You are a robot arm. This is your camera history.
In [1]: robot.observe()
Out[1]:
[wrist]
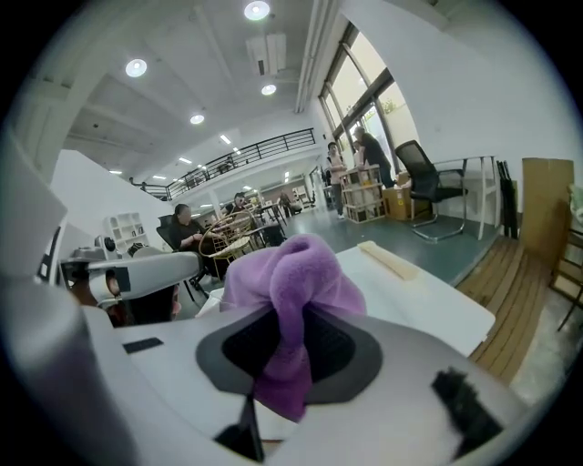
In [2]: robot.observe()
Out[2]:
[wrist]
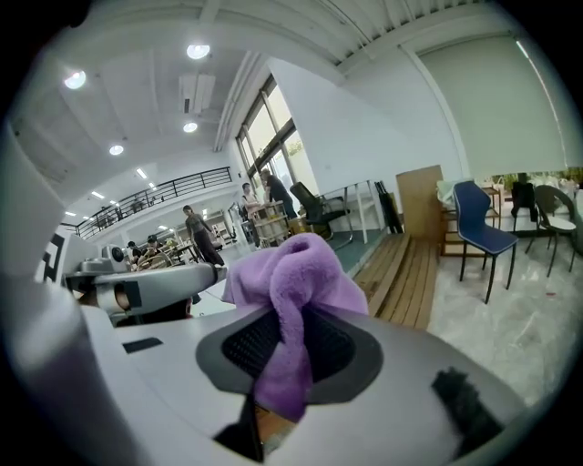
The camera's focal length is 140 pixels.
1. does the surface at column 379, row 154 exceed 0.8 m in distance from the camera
Yes
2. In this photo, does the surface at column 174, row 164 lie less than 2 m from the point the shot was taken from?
No
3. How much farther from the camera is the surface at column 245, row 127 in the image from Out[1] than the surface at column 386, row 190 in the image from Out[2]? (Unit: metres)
3.15 m
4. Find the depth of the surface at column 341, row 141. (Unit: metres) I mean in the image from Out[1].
4.13 m
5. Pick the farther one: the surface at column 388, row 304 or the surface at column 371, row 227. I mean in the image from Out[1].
The surface at column 371, row 227
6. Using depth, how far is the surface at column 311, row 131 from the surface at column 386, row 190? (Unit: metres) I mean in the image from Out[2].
1.70 m
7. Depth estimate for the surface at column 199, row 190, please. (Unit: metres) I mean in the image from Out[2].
4.77 m
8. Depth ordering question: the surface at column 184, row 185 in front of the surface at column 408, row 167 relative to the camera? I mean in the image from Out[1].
No
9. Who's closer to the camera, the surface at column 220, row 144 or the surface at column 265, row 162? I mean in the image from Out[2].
The surface at column 265, row 162
